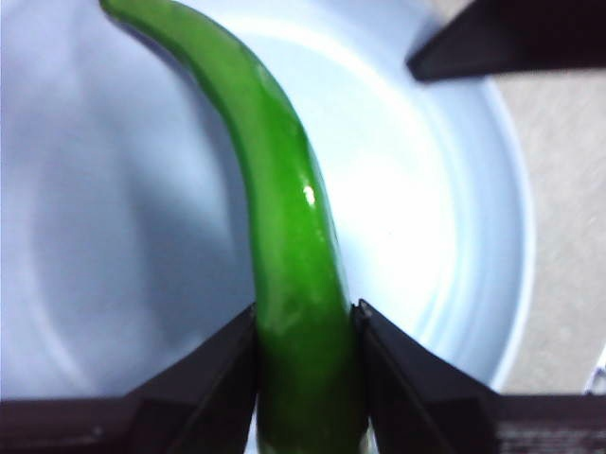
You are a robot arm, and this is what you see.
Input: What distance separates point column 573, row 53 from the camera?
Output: Approximately 14.0 centimeters.
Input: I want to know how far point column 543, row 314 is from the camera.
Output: The camera is 28.0 centimeters from point column 543, row 314.
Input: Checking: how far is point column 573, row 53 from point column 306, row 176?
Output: ~9.8 centimeters
